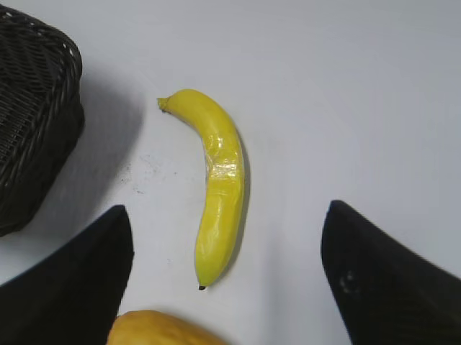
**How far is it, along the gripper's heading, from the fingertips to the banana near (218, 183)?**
I'd say 16.0 centimeters.

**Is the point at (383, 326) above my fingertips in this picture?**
No.

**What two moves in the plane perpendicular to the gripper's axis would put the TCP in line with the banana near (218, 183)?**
It's 0.6 centimeters to the left and 6.7 centimeters down.

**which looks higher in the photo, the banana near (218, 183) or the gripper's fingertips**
In the photo, the banana near (218, 183) appears higher than the gripper's fingertips.

